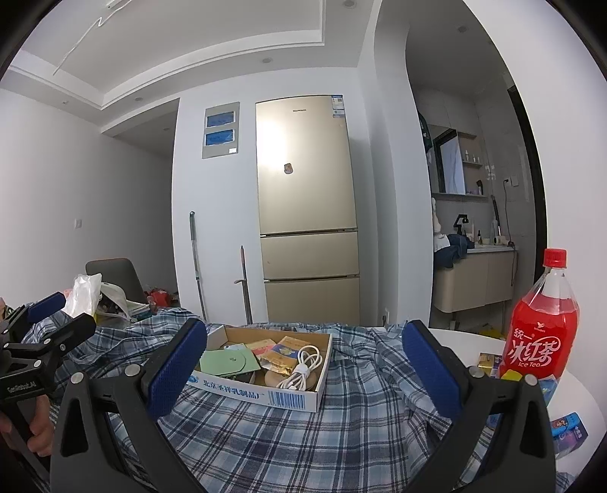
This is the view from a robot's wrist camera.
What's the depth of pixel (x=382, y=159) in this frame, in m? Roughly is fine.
Roughly 1.44 m
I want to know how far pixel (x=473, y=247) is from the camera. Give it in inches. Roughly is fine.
Roughly 49 in
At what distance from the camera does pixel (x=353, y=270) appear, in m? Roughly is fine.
Roughly 1.24 m
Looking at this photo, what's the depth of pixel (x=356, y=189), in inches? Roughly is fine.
Roughly 67 in
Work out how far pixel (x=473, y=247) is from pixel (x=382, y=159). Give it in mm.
Roughly 863 mm
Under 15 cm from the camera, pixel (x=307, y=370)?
No
